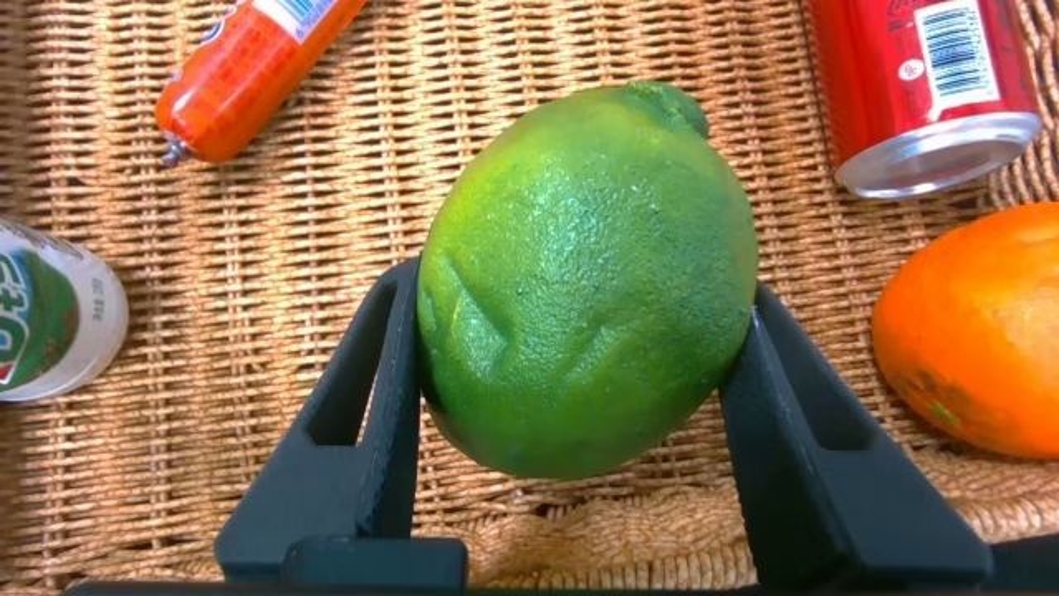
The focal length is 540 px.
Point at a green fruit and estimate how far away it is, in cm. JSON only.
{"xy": [589, 265], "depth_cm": 8.8}
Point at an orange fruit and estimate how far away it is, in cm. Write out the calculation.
Pixel: (965, 320)
Endpoints: (965, 227), (965, 439)
Apparent size = 439 - 227 = 212 px
Real size: about 6.5 cm
Depth = focal length * real size / apparent size = 540 * 6.5 / 212 = 16.6 cm
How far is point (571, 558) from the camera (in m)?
0.14
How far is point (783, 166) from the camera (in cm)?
21.1
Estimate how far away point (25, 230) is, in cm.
15.0
